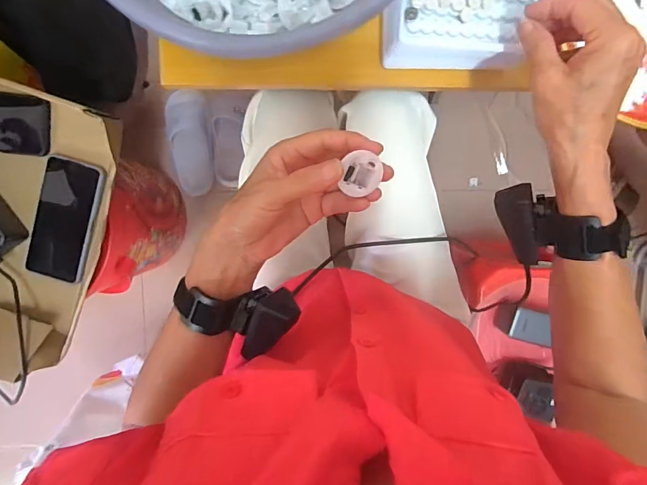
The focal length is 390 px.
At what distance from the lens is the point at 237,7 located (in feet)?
1.139

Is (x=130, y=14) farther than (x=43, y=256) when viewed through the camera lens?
No

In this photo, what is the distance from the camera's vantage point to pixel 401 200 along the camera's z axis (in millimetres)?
462

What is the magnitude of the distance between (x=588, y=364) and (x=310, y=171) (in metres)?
0.270

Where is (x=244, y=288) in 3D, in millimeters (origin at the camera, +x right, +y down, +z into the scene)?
(-65, 38, 321)

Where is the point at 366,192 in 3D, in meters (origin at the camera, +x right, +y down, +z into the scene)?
(0.031, -0.036, 0.283)

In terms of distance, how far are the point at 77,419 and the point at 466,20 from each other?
759mm

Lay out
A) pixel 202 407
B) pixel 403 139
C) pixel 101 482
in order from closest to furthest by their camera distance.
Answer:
pixel 101 482, pixel 202 407, pixel 403 139

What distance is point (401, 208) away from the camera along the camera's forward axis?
1.519 ft

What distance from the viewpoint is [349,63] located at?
0.435m

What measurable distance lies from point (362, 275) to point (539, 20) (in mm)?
274

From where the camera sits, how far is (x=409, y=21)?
1.087ft

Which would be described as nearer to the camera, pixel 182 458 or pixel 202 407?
pixel 182 458

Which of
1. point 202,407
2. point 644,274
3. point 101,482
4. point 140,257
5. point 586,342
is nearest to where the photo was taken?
point 101,482

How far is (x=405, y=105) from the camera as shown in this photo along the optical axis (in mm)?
446

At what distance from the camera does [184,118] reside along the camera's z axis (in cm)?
85.1

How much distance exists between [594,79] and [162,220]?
0.682 metres

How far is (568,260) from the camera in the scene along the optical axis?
31.8cm

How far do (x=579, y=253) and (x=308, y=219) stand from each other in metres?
0.211

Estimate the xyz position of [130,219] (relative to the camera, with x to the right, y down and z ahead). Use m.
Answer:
(-0.295, -0.035, 0.603)

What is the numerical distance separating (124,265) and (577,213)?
585mm

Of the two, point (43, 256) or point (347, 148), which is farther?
point (43, 256)

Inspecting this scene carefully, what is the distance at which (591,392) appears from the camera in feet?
1.034
